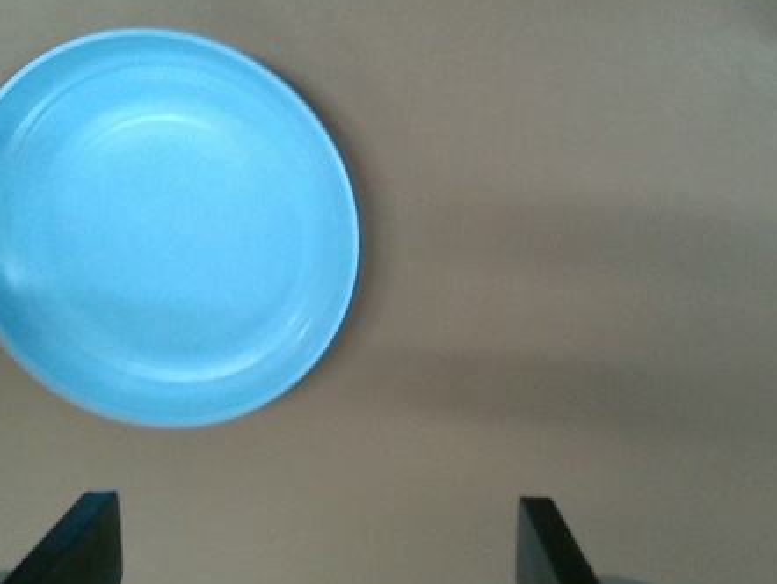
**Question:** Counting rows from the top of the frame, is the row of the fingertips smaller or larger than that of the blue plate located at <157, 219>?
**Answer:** The row number is larger for the fingertips.

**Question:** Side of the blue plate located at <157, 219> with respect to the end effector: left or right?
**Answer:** Should be left.

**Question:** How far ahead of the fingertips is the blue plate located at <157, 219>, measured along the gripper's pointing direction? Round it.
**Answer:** The blue plate located at <157, 219> is 8 inches ahead.

